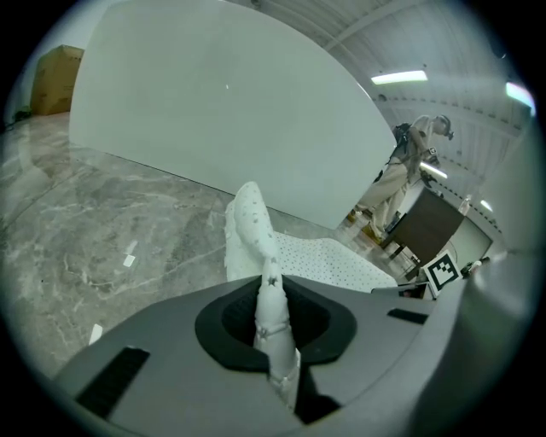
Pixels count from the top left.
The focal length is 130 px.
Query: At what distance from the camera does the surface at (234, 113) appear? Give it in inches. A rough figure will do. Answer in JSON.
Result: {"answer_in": 11}
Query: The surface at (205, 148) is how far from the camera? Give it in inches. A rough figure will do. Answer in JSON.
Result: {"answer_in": 13}
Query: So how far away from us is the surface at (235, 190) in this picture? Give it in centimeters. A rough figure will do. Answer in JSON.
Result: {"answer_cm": 43}
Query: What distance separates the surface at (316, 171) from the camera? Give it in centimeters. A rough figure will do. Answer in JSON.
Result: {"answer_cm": 45}
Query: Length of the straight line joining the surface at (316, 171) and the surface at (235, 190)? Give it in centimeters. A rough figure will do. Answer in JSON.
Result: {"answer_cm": 30}
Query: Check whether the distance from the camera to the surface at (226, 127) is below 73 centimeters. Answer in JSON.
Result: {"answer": true}
